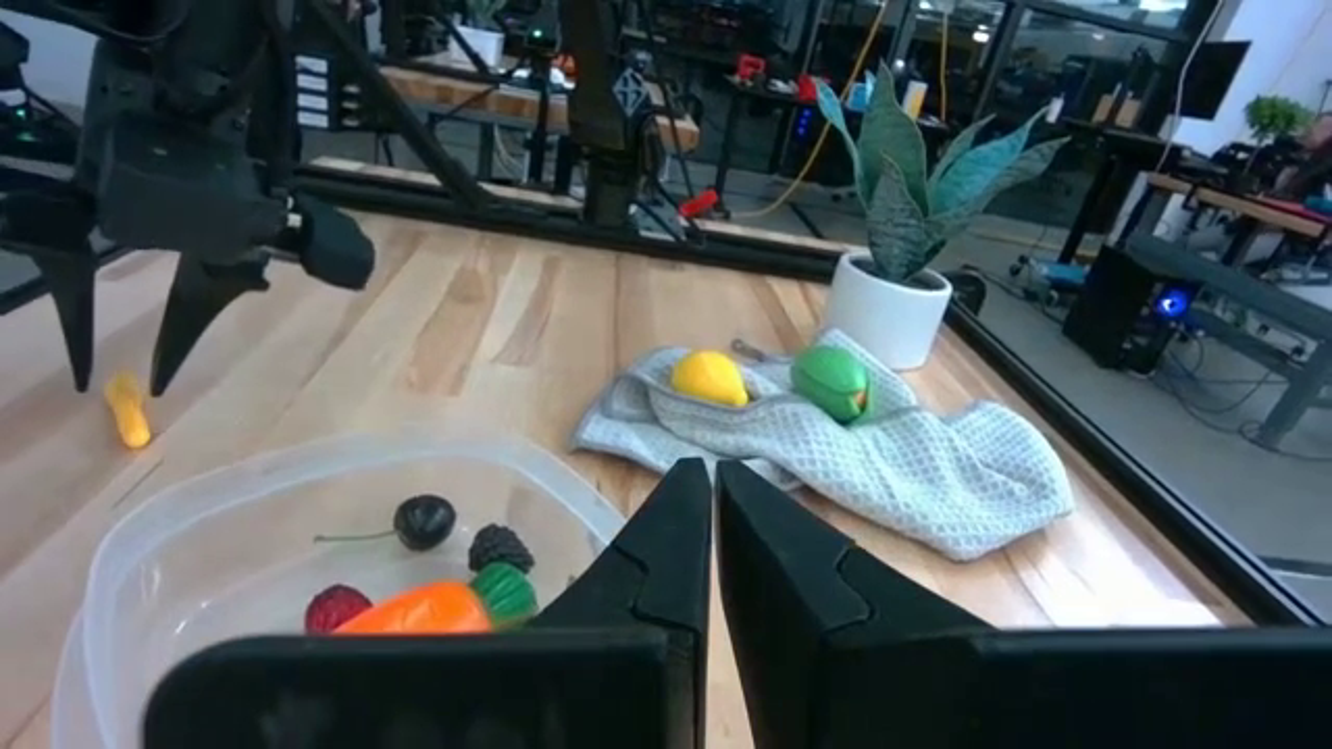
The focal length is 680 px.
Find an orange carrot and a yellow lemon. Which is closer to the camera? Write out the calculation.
Orange carrot: pixel (419, 610), depth ≈ 21.0 cm
Yellow lemon: pixel (708, 379), depth ≈ 42.4 cm
Comparison: 21.0 < 42.4
Answer: orange carrot
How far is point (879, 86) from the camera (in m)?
0.50
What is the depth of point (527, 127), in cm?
168.6
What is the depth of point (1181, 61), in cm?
356.3
